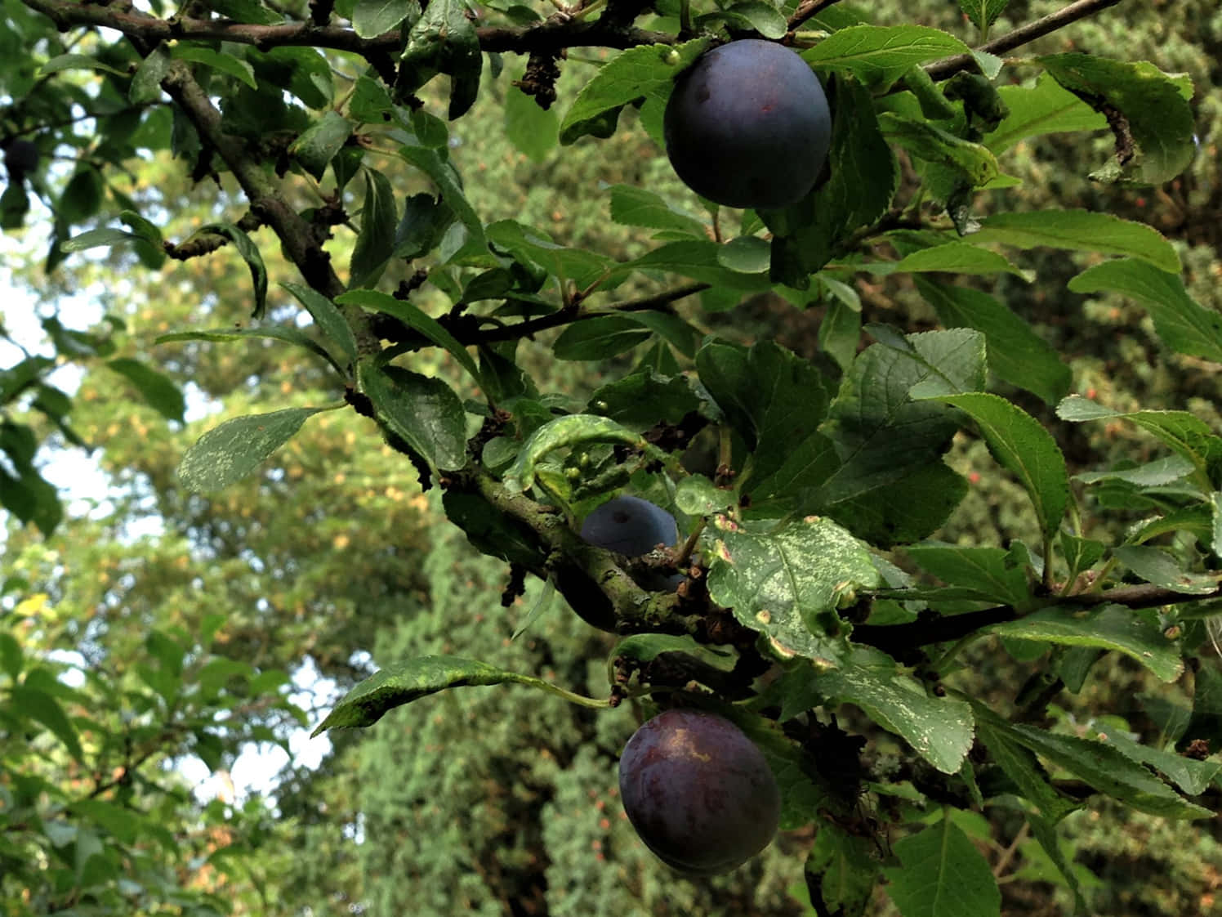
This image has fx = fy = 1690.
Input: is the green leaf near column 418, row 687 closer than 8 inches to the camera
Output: No
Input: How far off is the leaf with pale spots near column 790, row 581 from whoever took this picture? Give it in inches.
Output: 13.5 inches
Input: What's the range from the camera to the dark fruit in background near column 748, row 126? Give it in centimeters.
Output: 36.1 centimeters
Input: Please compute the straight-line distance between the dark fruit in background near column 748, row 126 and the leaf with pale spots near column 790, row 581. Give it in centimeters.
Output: 9.8 centimeters
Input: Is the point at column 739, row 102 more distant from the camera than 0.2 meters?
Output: Yes
